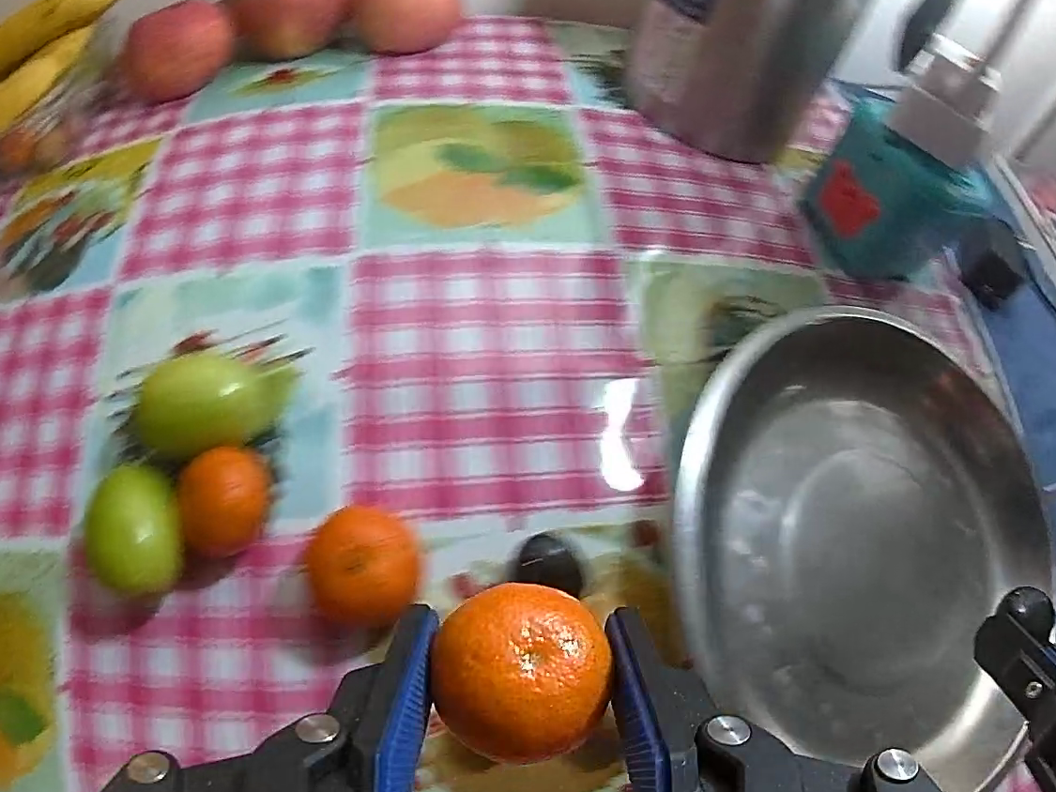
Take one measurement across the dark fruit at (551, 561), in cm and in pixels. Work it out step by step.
True span ≈ 2.4 cm
Opposite edges: (516, 552), (584, 570)
Span in pixels = sqrt((584 - 516)^2 + (570 - 552)^2) = 70 px
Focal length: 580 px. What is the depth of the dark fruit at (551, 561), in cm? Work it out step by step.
Distance = focal length * true span / span in pixels = 580 * 2.4 / 70 = 19.9 cm
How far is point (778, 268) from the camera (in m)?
0.273
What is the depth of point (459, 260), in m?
0.247
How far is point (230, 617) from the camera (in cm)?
18.6
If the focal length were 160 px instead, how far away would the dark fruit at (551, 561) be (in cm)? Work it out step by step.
Distance = focal length * true span / span in pixels = 160 * 2.4 / 70 = 5.5 cm
